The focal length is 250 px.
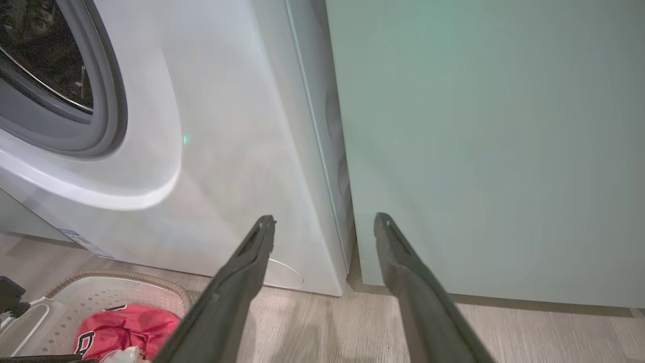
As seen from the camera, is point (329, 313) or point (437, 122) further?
point (329, 313)

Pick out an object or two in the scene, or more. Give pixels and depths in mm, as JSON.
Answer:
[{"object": "matte pale green cabinet", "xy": [478, 126], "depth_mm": 151}, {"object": "grey drum gasket", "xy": [108, 101], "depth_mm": 219}, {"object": "washing machine", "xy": [227, 126], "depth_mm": 184}]

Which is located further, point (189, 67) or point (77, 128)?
point (77, 128)

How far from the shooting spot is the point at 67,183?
1.161ft

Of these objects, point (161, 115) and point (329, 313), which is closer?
point (161, 115)

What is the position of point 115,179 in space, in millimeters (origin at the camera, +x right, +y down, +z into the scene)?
(-273, -5, 320)

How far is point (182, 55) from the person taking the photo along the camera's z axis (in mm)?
150

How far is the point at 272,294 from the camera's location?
454 mm

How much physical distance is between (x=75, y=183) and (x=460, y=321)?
1.620 feet

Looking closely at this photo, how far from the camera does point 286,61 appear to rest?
0.506 ft

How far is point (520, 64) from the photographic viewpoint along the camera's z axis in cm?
12.2

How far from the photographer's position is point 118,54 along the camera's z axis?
18.1 cm

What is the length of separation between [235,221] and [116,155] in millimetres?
158

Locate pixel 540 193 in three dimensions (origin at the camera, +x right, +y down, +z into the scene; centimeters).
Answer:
(16.3, 0.8, 17.8)

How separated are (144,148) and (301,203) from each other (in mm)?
180

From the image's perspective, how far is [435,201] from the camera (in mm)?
206

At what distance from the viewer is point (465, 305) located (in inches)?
15.33

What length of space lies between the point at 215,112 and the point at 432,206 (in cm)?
18.8
